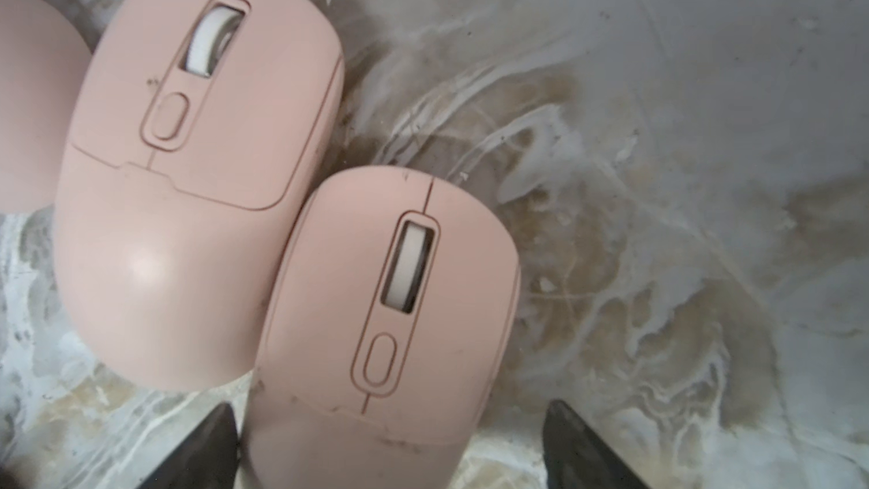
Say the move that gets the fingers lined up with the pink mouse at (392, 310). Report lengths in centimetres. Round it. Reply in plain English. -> Move the gripper 0 cm left and 3 cm up.
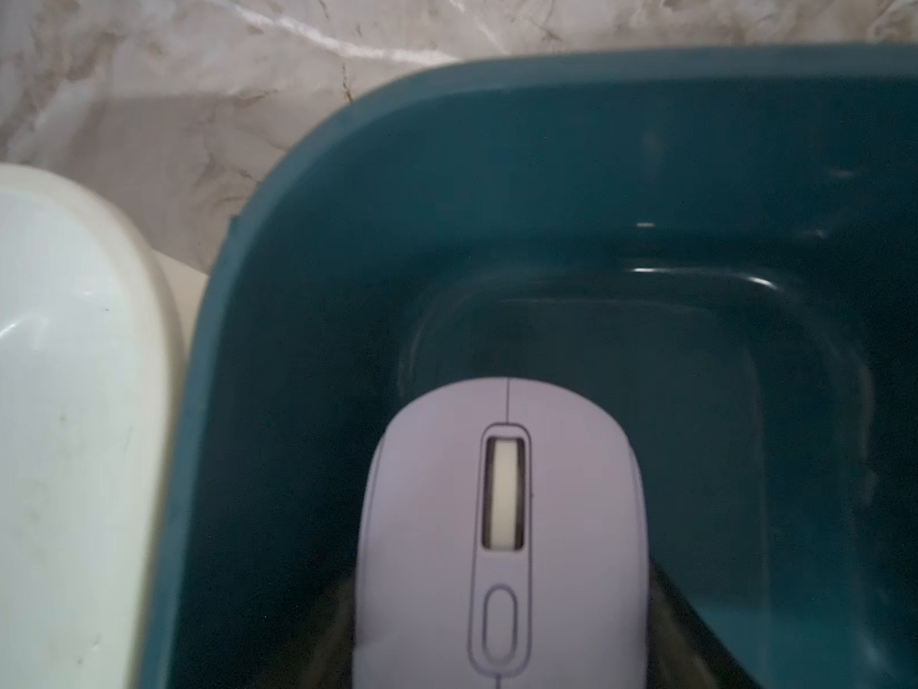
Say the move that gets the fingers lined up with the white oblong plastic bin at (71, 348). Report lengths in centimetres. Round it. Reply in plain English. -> Move the gripper 16 cm left and 2 cm up.
